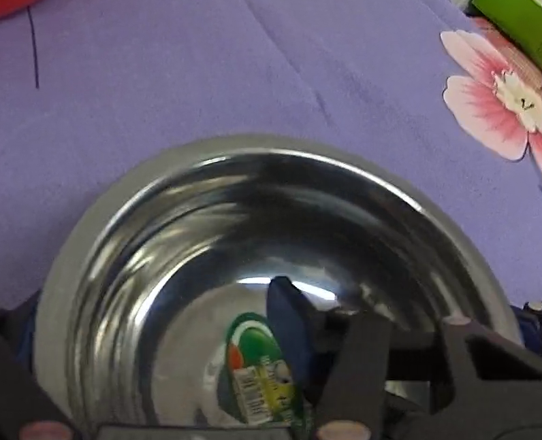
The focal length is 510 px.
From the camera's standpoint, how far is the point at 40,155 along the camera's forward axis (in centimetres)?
18.7

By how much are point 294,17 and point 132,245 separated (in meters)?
0.217

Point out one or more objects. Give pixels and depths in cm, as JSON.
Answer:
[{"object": "steel bowl", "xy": [250, 215], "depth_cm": 17.3}]

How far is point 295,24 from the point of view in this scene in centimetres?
29.8

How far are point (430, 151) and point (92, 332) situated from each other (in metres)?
0.204

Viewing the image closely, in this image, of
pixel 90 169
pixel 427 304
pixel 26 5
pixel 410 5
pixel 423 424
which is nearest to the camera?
pixel 423 424

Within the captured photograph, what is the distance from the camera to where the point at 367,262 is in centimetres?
17.9

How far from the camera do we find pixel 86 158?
7.63 inches

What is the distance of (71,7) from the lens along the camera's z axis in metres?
0.245

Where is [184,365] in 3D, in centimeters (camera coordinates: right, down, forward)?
(-2.7, 4.8, 16.0)

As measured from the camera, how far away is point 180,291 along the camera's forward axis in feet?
0.542

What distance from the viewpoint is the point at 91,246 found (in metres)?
0.121

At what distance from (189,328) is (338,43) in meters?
0.211

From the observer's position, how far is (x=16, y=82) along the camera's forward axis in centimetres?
20.3

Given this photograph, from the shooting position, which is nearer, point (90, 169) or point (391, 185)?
point (391, 185)

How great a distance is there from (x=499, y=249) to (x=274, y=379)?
0.463ft

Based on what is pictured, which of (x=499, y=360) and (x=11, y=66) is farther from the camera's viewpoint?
(x=11, y=66)

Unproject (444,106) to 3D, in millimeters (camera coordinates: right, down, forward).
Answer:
(110, -68, 301)
